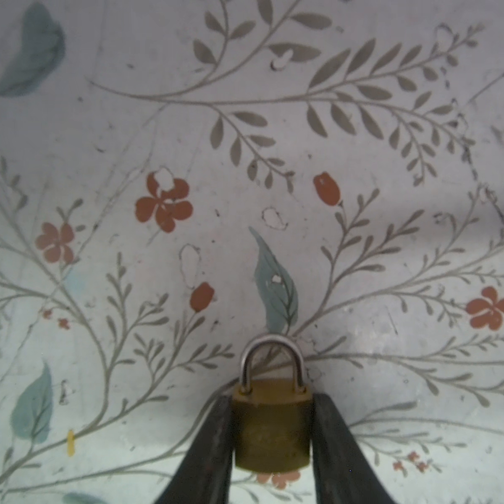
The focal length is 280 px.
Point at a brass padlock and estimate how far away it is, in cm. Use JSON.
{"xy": [273, 405], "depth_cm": 8.2}
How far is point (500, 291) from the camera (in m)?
0.09
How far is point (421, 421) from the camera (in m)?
0.10
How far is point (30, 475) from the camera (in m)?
0.10
